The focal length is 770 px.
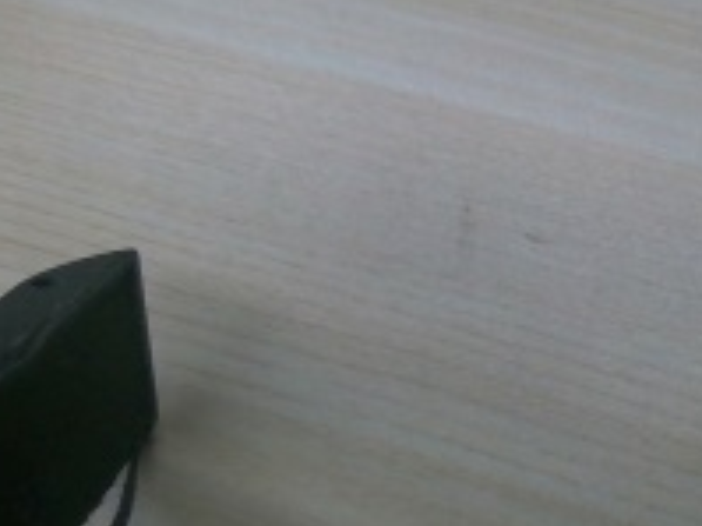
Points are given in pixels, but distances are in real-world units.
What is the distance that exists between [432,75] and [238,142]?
0.03m

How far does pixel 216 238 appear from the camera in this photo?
12.5 centimetres

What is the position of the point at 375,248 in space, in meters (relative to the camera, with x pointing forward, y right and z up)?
(0.120, 0.004, 0.002)

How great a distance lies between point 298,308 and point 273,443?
0.02 meters

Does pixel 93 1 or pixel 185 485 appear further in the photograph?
pixel 93 1

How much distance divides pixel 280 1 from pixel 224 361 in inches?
2.56

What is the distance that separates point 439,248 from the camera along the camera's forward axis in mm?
118

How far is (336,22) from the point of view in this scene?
134 mm

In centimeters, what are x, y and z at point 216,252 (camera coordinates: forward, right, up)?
(12.4, -2.0, 0.2)

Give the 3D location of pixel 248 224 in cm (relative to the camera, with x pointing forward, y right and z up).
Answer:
(12.5, -1.6, 0.6)

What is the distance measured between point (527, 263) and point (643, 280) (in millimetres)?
18

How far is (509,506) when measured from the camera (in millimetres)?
103

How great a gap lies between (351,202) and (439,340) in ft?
0.09

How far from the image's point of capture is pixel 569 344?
109 mm

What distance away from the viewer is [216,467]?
0.364 ft

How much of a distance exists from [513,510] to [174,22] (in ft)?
0.33

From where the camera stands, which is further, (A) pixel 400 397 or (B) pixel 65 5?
(B) pixel 65 5

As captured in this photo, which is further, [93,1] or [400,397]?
[93,1]

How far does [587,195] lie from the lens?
4.59 inches

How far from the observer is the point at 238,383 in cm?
11.6

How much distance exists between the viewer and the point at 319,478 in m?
0.11
